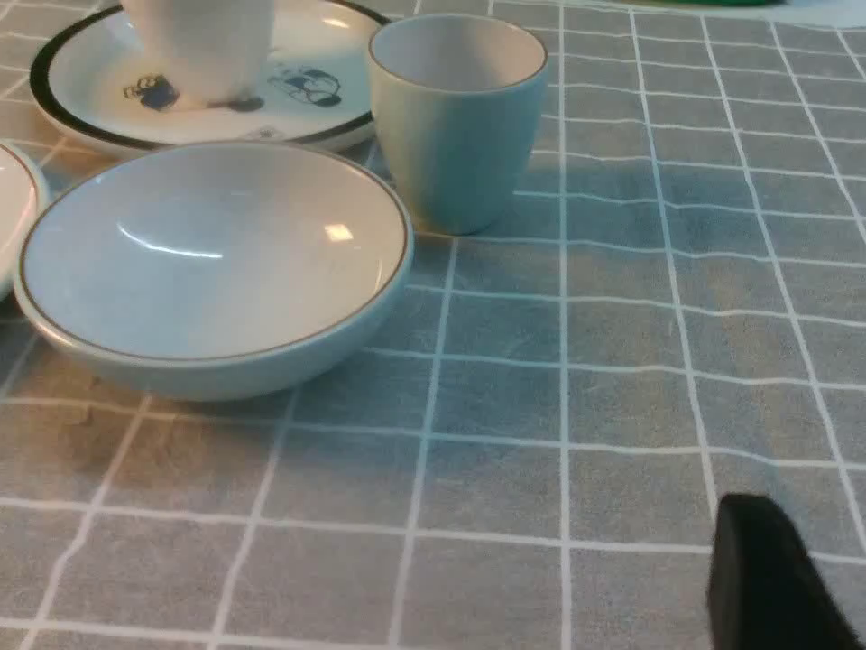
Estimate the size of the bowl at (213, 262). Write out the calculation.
Real size ≈ 12.6 cm
Opposite edges: (18, 271), (409, 271)
Apparent size = 409 − 18 = 391 px
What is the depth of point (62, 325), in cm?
25.8
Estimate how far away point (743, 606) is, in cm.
8.7
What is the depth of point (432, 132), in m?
0.322
